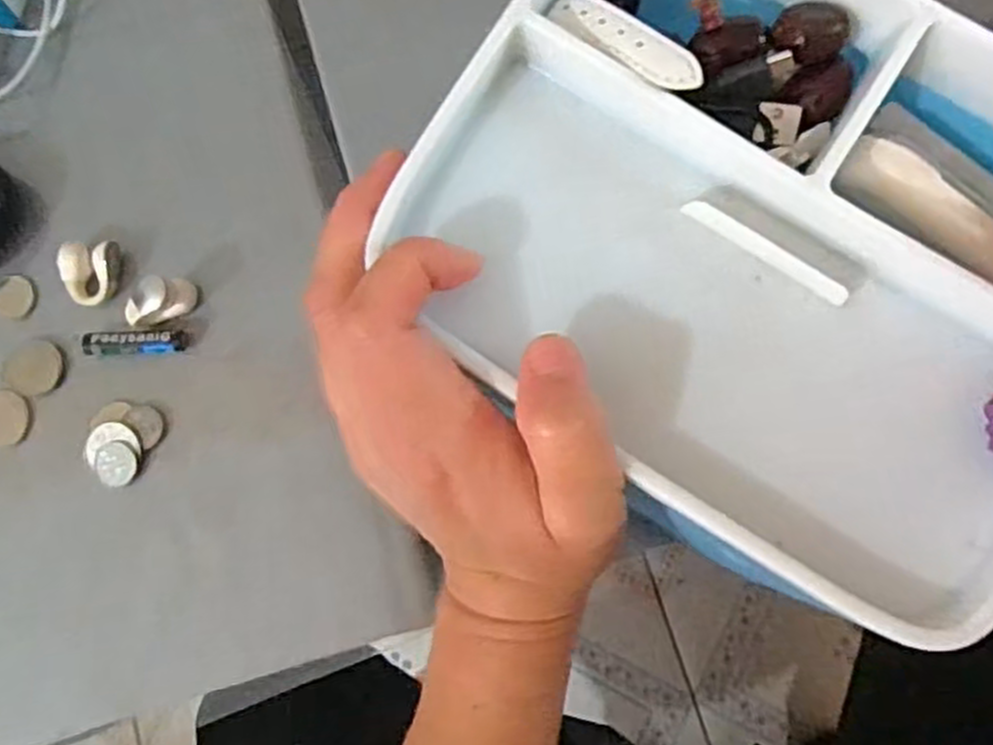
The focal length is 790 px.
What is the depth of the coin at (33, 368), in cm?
34.2
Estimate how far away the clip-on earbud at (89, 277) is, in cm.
34.2
